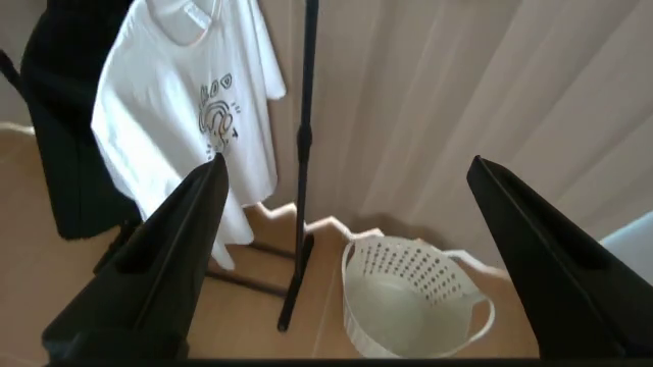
1. Looking at this photo, would you say point 457,272 is nearer to the camera than point 480,228? Write 1 for yes and 0 for no.
1
2. So is point 14,150 further from the camera than 0.75 m, would you say? Write 1 for yes and 0 for no.
1
3. Tell me how far into the scene point 470,327 sits, measured from the camera. I need it in m. Roughly is fine. Tell me briefly.
Measured from the camera, point 470,327 is 0.95 m away.
